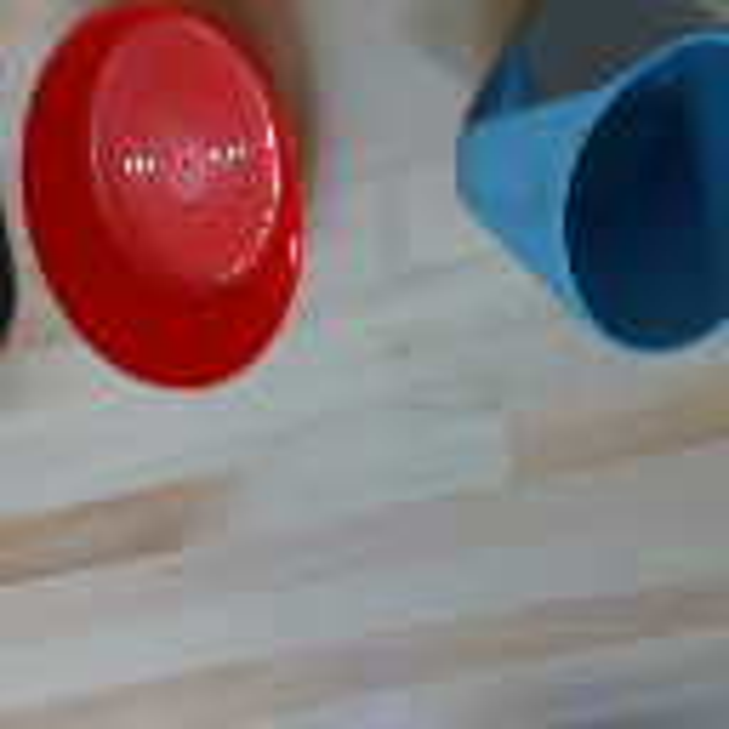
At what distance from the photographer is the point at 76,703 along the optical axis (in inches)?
17.14

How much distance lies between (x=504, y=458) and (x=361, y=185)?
13.3 cm

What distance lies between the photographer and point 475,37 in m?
0.31

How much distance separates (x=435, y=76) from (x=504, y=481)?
0.16 m

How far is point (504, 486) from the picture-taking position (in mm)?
380

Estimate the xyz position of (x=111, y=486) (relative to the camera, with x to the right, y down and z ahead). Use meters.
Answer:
(-0.137, 0.050, 0.380)

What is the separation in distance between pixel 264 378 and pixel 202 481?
5.9cm

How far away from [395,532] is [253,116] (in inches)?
7.19

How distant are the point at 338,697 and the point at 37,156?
284 millimetres

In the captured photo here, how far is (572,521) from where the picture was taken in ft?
1.27

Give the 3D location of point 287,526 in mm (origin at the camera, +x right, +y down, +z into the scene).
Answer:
(-43, 68, 389)

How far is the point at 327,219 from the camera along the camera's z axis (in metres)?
0.33

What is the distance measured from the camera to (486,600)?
0.41 metres

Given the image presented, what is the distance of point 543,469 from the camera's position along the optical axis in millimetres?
376

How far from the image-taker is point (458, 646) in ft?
1.38

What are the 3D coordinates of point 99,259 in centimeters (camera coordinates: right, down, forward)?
(-12.6, -3.7, 33.5)

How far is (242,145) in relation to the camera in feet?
1.08

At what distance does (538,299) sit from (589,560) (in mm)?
127
